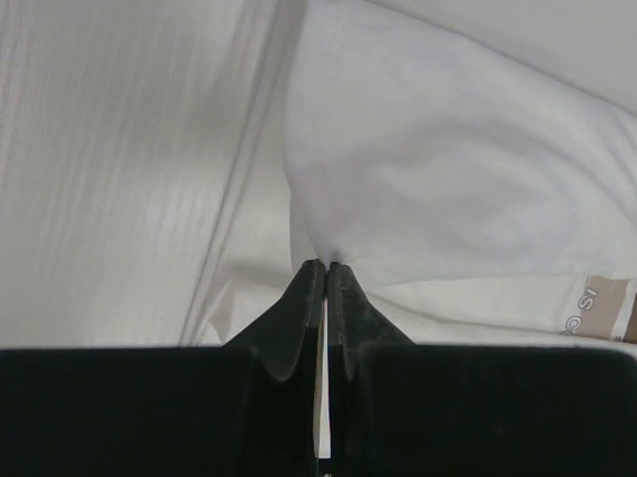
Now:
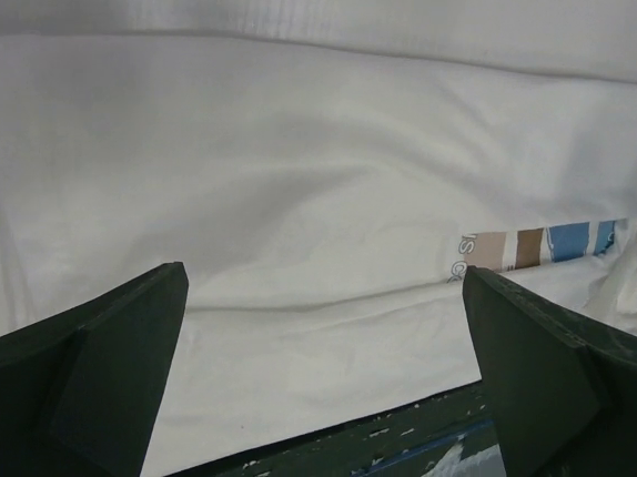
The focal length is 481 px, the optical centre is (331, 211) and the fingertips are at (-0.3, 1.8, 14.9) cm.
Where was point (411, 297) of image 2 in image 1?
[524, 337]
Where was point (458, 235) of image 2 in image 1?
[583, 286]
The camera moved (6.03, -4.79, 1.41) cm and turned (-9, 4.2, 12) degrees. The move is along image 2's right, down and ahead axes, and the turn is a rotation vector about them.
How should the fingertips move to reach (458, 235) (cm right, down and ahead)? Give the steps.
In image 1: (583, 286)
Lens distortion: small
With the camera's turn undone = (583, 286) rotated by (9, -4.2, -12) degrees = (541, 161)
Parallax in x = 541 - 458 = 83 px
Pixels from centre = 541 - 331 = 210 px
Depth = (focal length * move right - pixels from centre * move ahead) / parallax = (481 * 6.03 - 210 * 1.41) / 83 = (2900.43 - 296.1) / 83 = 2604.33 / 83 = 31.4 cm
Right of the camera = (x - centre x) * depth / focal length = (458 - 331) * 31.4 / 481 = 8.3 cm
Down from the camera = (y - centre y) * depth / focal length = (235 - 211) * 31.4 / 481 = 1.6 cm
Offset = (right, down, depth) - fingertips = (8.3, 1.6, 31.4) - (-0.3, 1.8, 14.9) = (8.6, -0.2, 16.5) cm
Between the fingers? no
